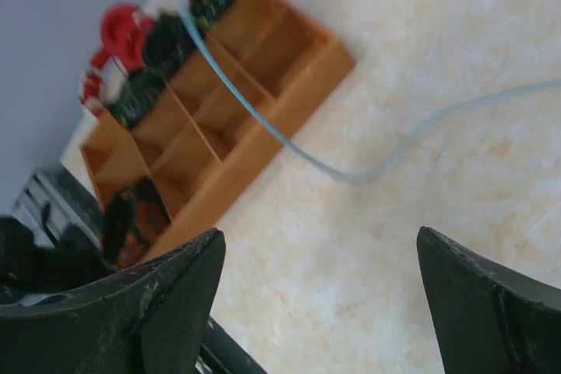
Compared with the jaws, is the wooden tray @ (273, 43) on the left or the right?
Left
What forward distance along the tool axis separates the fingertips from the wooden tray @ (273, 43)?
Roughly 11.7 inches
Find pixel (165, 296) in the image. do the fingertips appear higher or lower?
Higher
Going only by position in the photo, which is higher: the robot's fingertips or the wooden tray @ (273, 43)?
The wooden tray @ (273, 43)
